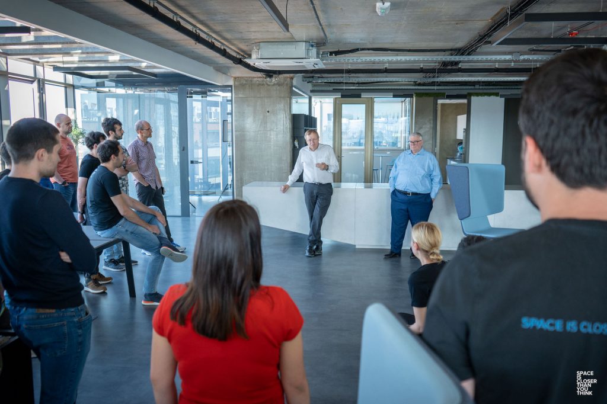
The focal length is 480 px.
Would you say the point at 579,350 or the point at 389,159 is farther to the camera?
the point at 389,159

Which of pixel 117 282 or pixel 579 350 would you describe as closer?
pixel 579 350

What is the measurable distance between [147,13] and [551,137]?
15.5 ft

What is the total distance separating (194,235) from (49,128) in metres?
5.67

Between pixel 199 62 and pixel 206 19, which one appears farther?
pixel 199 62

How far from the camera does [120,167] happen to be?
474 centimetres

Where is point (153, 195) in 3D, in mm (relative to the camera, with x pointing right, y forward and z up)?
(-2015, 6445, 83)

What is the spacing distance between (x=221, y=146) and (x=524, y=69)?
6.55m

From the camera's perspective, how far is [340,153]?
44.6ft

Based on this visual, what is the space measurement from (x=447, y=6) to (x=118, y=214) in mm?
4189

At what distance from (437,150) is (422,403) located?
1645cm

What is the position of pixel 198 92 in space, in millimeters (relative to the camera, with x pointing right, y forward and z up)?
(-2138, 9820, 2235)

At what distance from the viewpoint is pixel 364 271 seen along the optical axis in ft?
18.9

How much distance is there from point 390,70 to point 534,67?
2853 millimetres

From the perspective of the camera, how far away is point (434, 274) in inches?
111

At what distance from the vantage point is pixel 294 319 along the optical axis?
1.45 metres

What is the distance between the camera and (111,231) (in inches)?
167

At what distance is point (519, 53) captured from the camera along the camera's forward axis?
8070 millimetres

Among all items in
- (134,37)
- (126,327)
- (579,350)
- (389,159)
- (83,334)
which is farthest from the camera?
(389,159)

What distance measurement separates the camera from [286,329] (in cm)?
144

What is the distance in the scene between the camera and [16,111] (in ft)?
27.4

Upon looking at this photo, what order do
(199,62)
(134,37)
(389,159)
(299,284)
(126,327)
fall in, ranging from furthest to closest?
(389,159), (199,62), (134,37), (299,284), (126,327)

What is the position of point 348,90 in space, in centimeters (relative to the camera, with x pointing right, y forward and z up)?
(122, 1297, 300)
